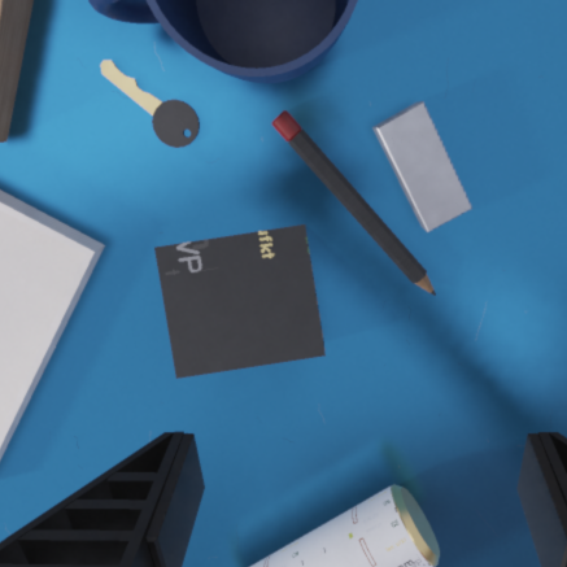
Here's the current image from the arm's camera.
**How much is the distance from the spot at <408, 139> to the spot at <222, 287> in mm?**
128

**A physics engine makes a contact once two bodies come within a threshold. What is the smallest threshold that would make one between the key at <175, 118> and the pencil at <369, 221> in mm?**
38

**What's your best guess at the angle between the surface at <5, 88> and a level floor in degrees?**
90

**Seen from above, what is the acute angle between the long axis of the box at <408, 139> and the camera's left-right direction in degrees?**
60

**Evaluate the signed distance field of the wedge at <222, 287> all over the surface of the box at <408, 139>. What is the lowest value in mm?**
57

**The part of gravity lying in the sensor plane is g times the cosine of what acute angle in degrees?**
74

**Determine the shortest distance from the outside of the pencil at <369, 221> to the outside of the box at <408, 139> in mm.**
14

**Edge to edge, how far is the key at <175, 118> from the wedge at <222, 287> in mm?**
50

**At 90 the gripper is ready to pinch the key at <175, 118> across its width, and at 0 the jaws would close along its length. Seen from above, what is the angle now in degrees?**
51

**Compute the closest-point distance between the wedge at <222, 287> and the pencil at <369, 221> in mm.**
23

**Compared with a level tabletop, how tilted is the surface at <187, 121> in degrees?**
0

